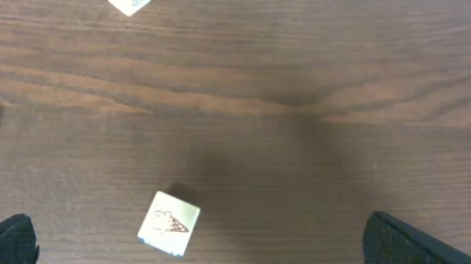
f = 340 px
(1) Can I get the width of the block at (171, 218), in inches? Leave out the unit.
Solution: 1.2
